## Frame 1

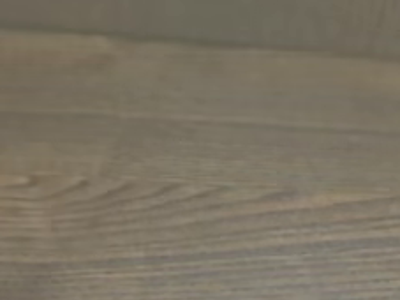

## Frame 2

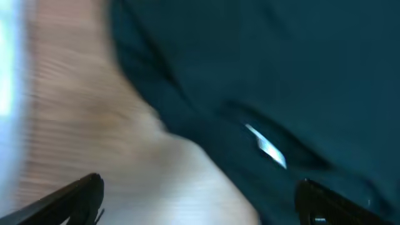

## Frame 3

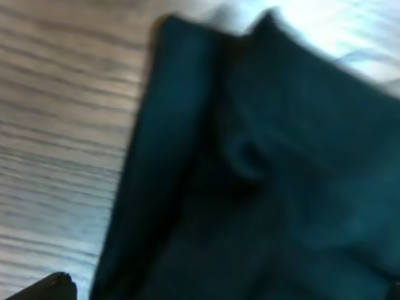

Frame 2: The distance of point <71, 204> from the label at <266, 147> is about 22 cm.
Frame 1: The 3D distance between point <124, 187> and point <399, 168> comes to 21 cm.
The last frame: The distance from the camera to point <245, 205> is 18 cm.
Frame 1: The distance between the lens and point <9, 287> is 32 cm.
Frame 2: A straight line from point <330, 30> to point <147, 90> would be 25 cm long.
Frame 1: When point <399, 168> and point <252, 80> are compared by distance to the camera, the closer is point <399, 168>.
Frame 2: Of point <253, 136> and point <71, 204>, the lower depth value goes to point <71, 204>.
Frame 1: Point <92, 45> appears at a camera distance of 59 cm.
